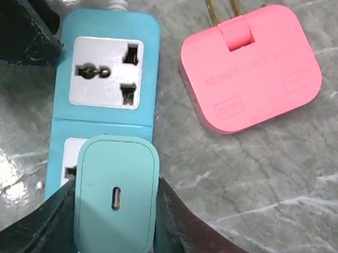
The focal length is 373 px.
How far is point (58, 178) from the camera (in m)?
0.175
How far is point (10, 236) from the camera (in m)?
0.089
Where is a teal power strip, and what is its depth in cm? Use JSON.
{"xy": [103, 78], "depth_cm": 17.8}
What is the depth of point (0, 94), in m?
0.210
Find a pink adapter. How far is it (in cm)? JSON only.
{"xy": [252, 73], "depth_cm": 19.0}
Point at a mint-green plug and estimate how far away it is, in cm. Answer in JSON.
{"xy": [115, 197], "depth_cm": 12.5}
